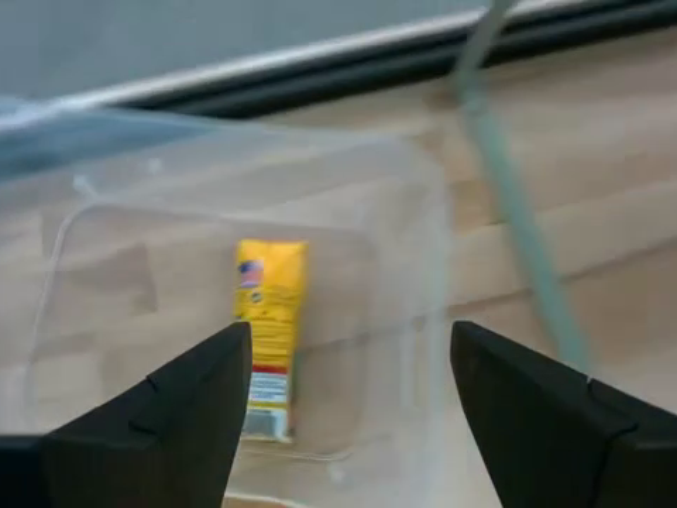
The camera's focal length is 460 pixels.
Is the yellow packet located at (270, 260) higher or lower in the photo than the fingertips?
Higher
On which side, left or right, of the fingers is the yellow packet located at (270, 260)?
Left
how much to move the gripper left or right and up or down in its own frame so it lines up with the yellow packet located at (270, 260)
3.1 cm to the left, then 2.1 cm down
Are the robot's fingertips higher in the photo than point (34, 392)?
Yes
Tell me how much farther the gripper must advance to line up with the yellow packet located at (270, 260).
Around 11.2 cm
